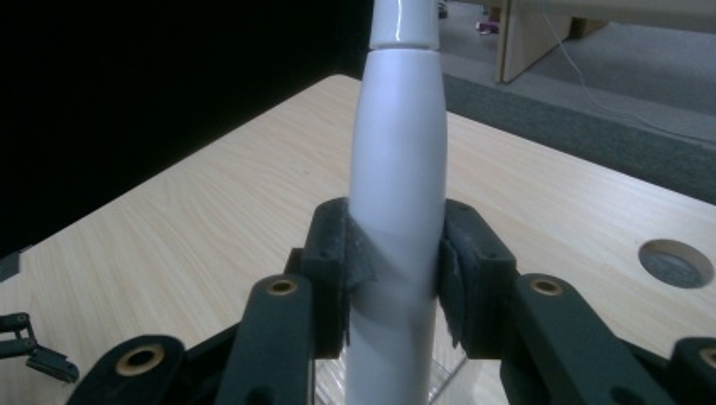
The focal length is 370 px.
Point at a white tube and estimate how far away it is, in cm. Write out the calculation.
Position in the image: (395, 206)
Opposite edges: (359, 225), (441, 228)
Span in pixels = √((441 - 359)² + (228 - 225)²) = 82 px
Real span ≈ 2.0 cm
Depth = focal length · real span / span in pixels = 370 · 2.0 / 82 = 9.0 cm
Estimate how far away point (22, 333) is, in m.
0.344
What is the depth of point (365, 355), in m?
0.092
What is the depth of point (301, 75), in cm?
72.7
